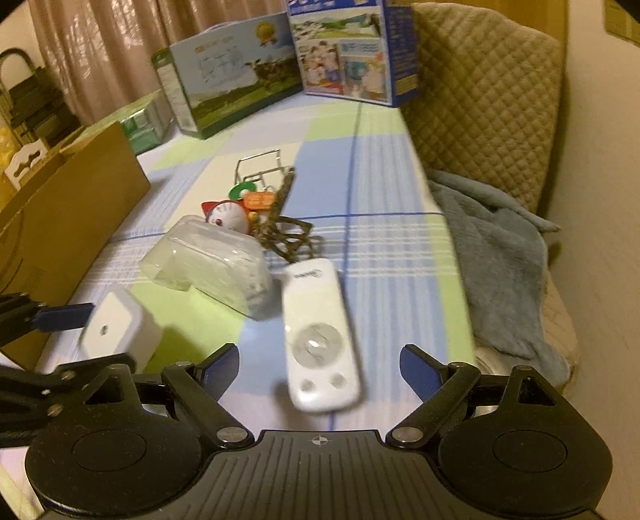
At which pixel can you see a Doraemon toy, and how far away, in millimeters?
(228, 216), 251 millimeters

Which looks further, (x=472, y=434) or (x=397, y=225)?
(x=397, y=225)

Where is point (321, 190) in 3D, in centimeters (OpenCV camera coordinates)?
(0.1, -9.4, 31.7)

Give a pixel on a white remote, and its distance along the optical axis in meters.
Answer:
[318,332], 0.189 meters

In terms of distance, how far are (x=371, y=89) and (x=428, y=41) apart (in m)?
0.177

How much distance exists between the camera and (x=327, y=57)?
447 mm

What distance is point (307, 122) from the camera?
0.450m

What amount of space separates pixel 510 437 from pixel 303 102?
615 mm

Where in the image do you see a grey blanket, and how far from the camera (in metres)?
(500,256), 0.514 metres

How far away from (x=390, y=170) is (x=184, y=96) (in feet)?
1.274

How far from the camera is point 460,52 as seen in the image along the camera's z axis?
41.5cm

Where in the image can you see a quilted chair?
[488,96]

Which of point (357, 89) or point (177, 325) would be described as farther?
point (357, 89)

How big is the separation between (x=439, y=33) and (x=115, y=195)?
633 mm

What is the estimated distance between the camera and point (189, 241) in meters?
0.220

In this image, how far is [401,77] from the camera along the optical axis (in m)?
0.414

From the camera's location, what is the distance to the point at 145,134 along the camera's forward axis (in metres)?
0.502

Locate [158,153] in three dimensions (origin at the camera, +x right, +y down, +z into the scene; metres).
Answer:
(-0.331, -0.251, 0.509)

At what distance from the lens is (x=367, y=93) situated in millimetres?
456

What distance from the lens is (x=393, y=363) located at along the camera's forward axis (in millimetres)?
183

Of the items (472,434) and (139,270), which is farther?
(139,270)
